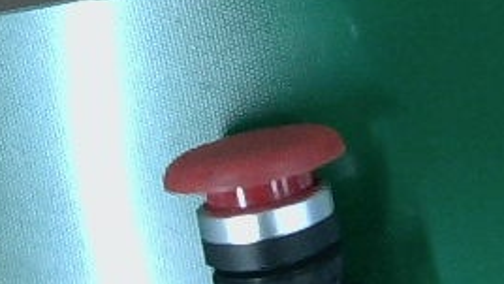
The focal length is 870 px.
Q1. From the image, estimate how long the red-capped button really is. Roughly is fine. Spell it out.
A1. Four centimetres

Q2. What's the distance to the red-capped button from the camera position? Roughly is fine. Spell it out.
A2. Eighteen centimetres

